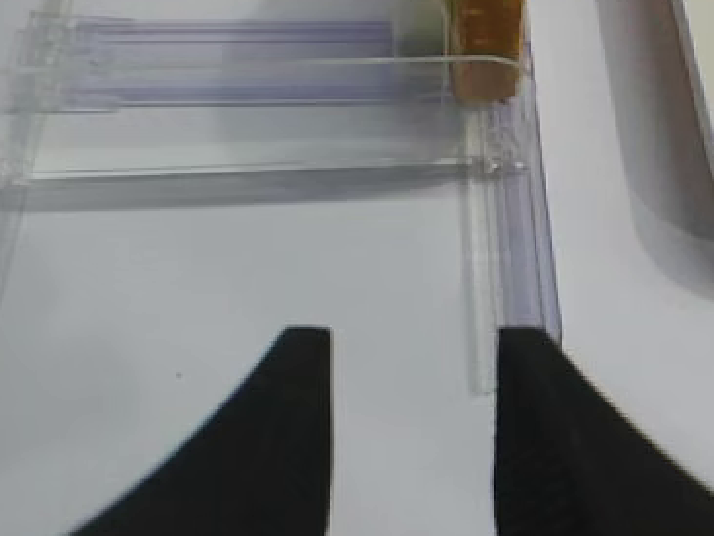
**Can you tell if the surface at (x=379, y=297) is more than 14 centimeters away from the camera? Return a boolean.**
True

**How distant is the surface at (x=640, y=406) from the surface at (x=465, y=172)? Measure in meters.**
That's roughly 0.096 meters.

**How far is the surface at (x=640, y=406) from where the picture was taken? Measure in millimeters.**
Roughly 283 millimeters from the viewpoint.

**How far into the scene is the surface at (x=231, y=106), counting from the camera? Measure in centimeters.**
Around 34.2 centimeters.

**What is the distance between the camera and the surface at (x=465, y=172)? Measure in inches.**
Looks like 12.8 inches.

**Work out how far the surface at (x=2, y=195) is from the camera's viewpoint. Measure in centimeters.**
It's about 32.8 centimeters away.

